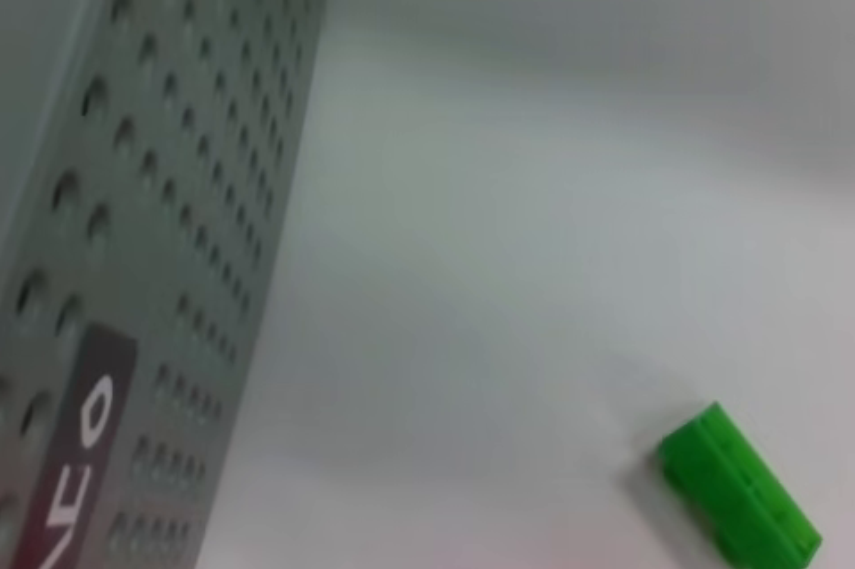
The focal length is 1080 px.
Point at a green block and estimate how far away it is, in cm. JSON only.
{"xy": [761, 532], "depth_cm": 19.7}
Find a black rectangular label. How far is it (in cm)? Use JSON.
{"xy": [72, 477], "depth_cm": 12.4}
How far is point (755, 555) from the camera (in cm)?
19.8
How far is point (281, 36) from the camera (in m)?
0.193
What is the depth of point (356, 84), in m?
0.249
